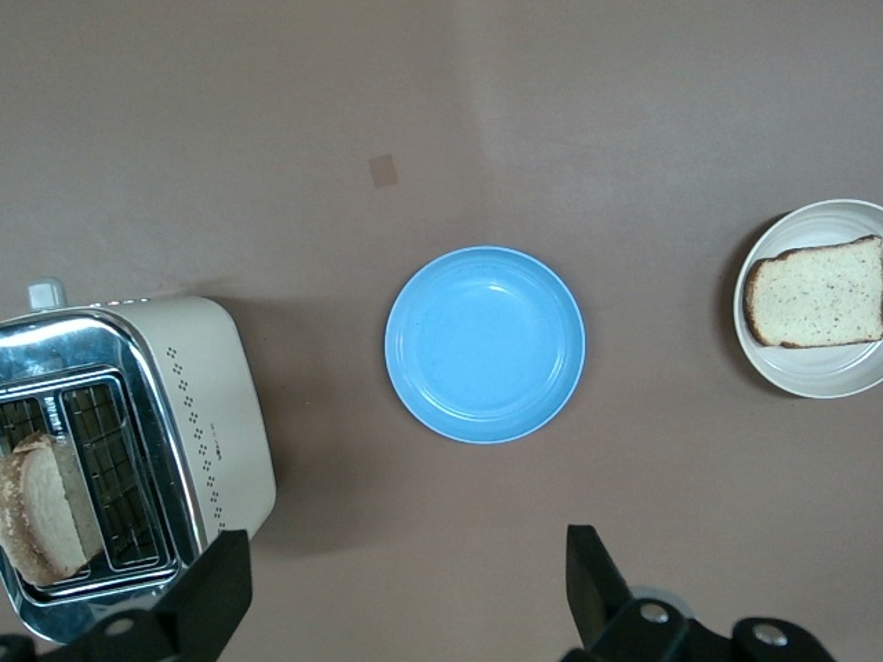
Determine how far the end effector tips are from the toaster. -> Something like 11.5 inches.
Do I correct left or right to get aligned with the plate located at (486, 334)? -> The answer is right.
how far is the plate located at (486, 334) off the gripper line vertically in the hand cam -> I'd say 1.2 inches up.
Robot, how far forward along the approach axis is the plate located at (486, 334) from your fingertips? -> It's 15.2 inches.
